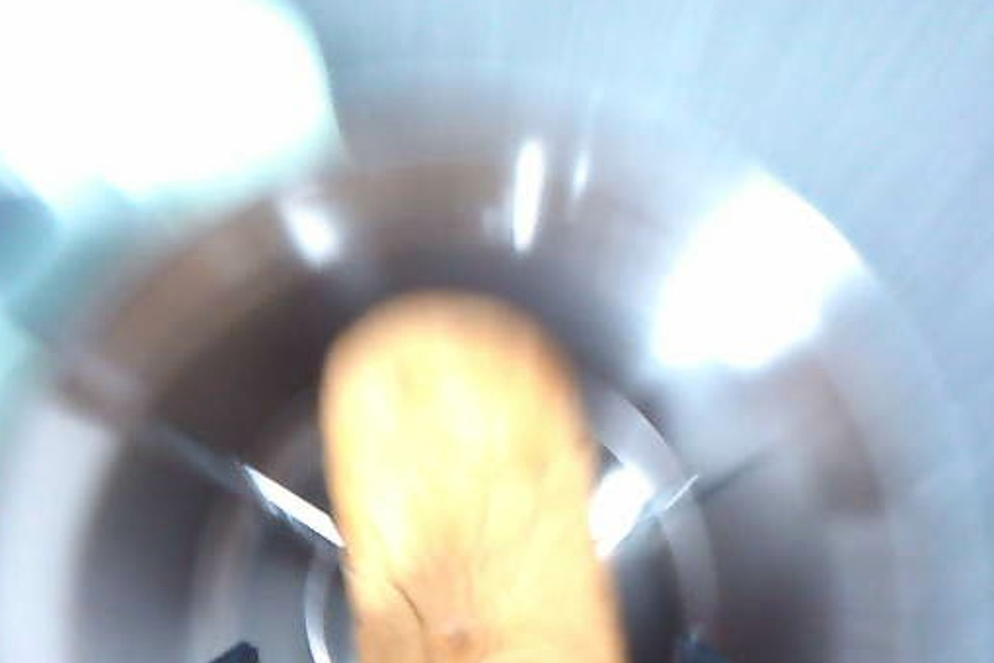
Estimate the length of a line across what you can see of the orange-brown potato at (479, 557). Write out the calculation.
Real size: about 4.1 cm
Edge pixels: (346, 577), (593, 540)
Apparent size = sqrt((593 - 346)^2 + (577 - 540)^2) = 250 px
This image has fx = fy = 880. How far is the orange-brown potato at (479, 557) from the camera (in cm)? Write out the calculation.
Depth = focal length * real size / apparent size = 880 * 4.1 / 250 = 14.4 cm
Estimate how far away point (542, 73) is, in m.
0.317
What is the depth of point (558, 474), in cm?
14.3
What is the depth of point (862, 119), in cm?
30.8
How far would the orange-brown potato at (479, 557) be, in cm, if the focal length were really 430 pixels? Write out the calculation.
Depth = focal length * real size / apparent size = 430 * 4.1 / 250 = 7.1 cm
